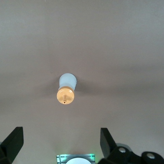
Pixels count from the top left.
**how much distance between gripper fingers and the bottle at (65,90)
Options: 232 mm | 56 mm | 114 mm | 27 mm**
232 mm

